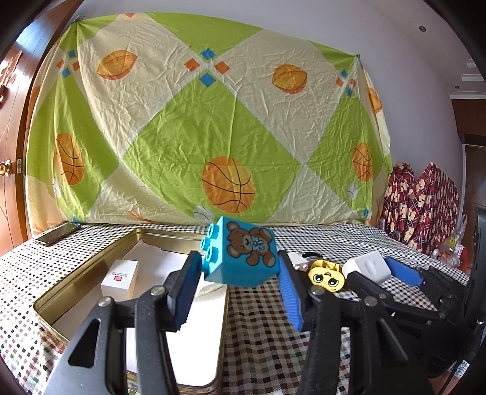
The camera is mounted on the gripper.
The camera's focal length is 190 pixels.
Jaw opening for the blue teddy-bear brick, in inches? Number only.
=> 1.9
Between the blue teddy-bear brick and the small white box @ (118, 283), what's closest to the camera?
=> blue teddy-bear brick
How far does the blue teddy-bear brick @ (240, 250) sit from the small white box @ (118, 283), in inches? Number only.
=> 7.5
